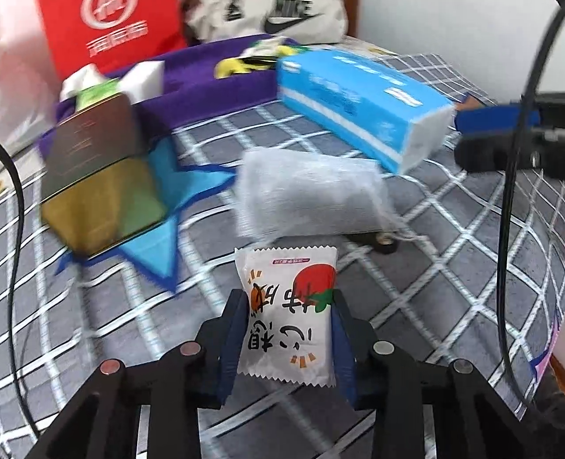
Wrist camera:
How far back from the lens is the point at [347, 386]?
7.2 centimetres.
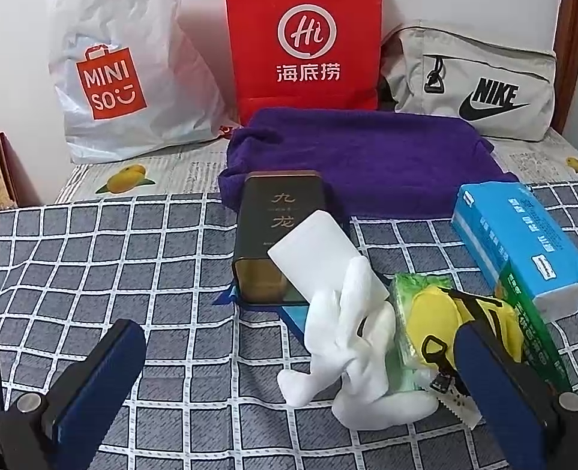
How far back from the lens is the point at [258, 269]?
29.3 centimetres.
